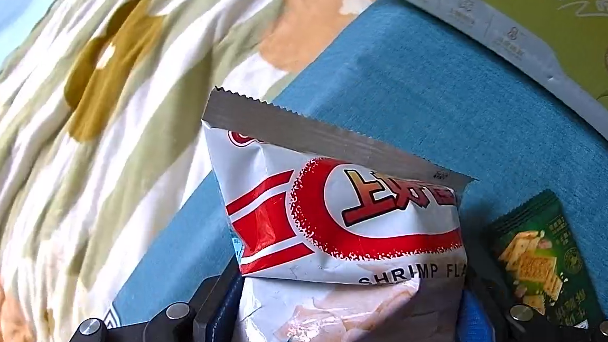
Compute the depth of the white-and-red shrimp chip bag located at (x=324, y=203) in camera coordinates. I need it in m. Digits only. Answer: 0.084
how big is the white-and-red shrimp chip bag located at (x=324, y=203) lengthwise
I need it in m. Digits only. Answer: 0.072
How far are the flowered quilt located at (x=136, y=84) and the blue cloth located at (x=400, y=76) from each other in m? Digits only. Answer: 0.401
